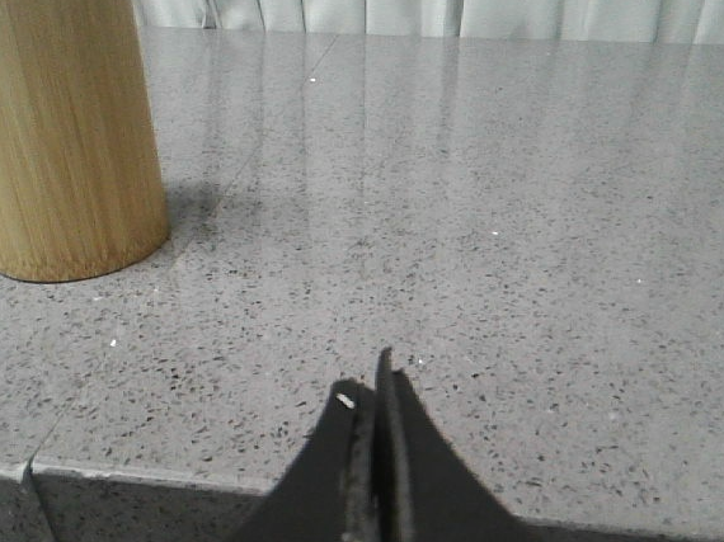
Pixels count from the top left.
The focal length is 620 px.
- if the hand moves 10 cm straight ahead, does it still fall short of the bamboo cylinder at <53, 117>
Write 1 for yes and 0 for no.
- 1
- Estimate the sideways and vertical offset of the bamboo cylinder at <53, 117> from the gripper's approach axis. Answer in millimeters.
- 120 mm to the left; 36 mm up
